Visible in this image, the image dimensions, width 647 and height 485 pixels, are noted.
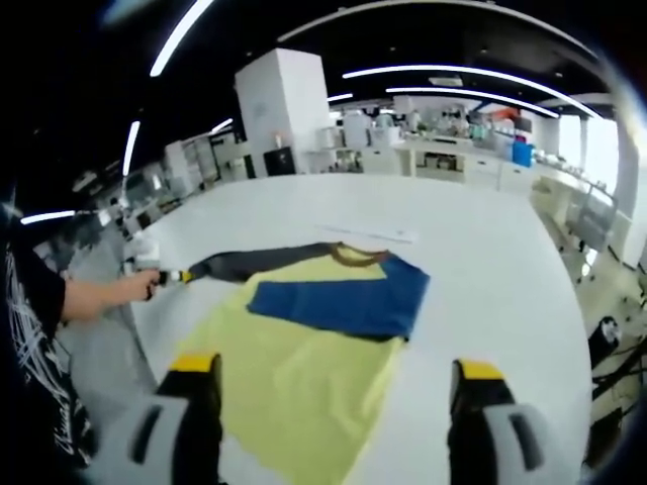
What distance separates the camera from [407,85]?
440.3 centimetres

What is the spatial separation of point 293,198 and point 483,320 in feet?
2.751

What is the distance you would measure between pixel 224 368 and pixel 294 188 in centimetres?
94.8

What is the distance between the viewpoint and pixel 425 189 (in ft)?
2.575

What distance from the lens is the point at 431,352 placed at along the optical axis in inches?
10.15

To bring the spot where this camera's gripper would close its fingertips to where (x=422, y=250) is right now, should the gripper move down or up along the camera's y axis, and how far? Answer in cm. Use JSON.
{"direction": "up", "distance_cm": 7.9}

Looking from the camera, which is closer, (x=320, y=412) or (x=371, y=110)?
(x=320, y=412)

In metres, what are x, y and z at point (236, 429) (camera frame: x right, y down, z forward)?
(-0.127, 0.223, 0.192)

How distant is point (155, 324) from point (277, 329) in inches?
13.44

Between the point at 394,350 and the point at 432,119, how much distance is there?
260.16 inches

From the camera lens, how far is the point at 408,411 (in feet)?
0.643

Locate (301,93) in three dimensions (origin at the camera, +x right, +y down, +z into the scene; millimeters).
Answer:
(-431, -2319, 2254)

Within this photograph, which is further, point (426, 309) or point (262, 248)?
point (262, 248)

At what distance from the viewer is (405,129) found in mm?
4552

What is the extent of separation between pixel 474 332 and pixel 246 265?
50.8 centimetres

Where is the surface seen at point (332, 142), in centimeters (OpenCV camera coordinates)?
(-1.0, -148.9, 239.9)

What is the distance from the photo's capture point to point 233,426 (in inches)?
7.70

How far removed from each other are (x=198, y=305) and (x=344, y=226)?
17.14 inches

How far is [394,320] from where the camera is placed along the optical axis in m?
0.306

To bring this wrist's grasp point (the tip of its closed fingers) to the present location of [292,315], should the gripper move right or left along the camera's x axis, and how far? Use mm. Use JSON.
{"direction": "left", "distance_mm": 80}

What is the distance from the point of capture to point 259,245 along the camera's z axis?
0.587 metres

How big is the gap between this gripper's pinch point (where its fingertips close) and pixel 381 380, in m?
0.152

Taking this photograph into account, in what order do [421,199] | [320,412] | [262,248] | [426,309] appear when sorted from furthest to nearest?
[421,199] → [262,248] → [426,309] → [320,412]

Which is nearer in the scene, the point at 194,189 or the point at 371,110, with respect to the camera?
the point at 371,110

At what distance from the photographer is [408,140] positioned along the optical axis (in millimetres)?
2564

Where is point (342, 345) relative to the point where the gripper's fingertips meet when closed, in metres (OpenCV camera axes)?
(0.002, 0.068, 0.166)

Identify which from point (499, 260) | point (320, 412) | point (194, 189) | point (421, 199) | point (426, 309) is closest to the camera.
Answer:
point (320, 412)
